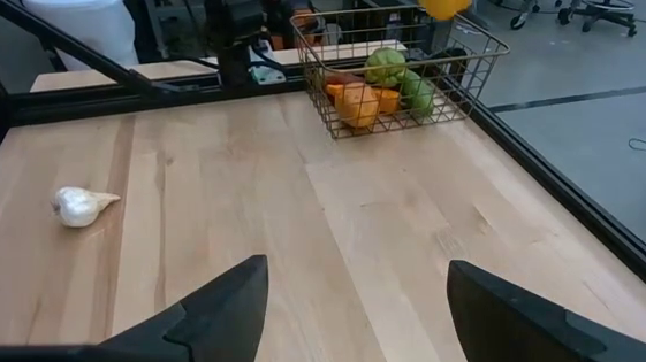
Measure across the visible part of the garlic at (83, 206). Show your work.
True size ≈ 4.0 cm
Endpoints: (80, 226), (87, 191)
Size in the image = √((87 − 80)² + (226 − 191)²) = 36 px
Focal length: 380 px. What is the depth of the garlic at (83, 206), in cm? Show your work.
Depth = focal length × true size ÷ size in the image = 380 × 4.0 ÷ 36 = 42.2 cm
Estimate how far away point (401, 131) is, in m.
0.594
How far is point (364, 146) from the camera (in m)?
0.561
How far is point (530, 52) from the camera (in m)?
3.009
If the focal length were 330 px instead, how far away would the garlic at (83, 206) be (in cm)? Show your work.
Depth = focal length × true size ÷ size in the image = 330 × 4.0 ÷ 36 = 36.7 cm
